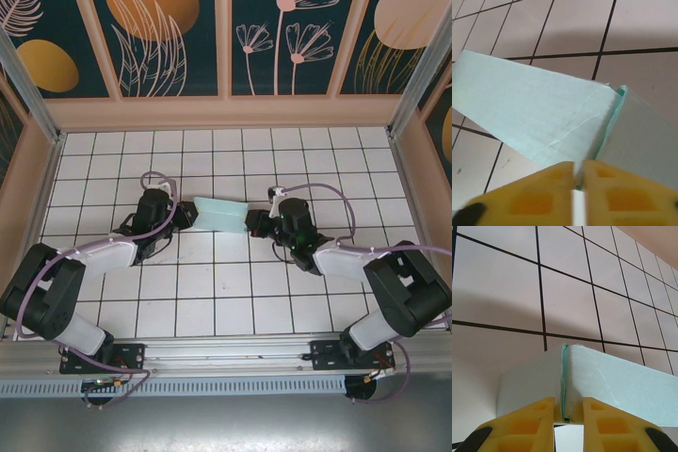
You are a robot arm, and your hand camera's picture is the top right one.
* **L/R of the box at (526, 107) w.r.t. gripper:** left
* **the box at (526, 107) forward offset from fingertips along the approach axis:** 4.1 centimetres
